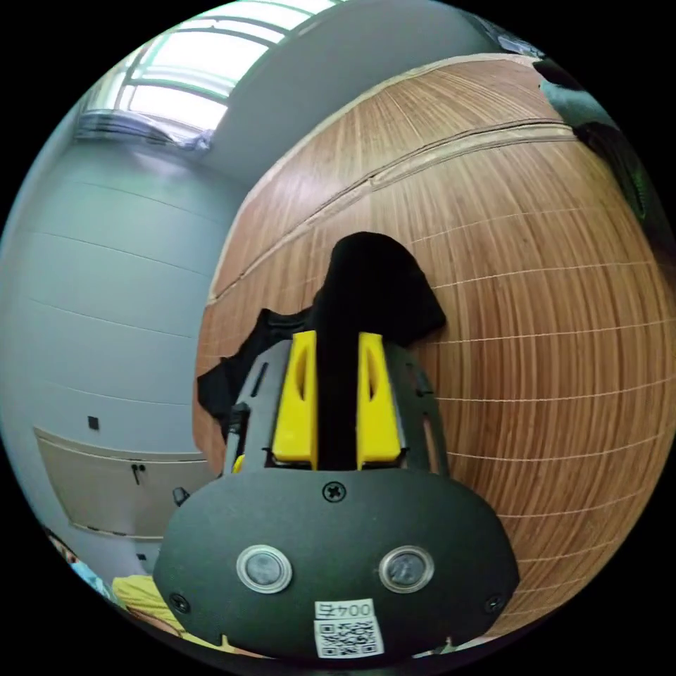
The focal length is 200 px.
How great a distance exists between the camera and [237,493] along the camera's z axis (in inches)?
1.68

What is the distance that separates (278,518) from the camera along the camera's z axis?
0.038 meters

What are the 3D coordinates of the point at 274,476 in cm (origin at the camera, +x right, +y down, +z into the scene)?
(-1.7, 3.8, 4.8)

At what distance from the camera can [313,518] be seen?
3.9cm

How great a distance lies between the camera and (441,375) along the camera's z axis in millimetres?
163

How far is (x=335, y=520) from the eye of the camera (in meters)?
0.039

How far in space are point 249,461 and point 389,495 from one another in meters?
0.046

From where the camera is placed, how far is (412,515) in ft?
0.126

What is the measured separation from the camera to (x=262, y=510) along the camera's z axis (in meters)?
0.040

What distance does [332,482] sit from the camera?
1.87 inches

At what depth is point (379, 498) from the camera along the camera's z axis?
0.043 meters

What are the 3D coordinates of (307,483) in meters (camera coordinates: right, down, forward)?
(-0.008, 0.038, 0.047)

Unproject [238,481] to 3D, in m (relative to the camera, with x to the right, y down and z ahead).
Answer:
(-0.028, 0.040, 0.046)
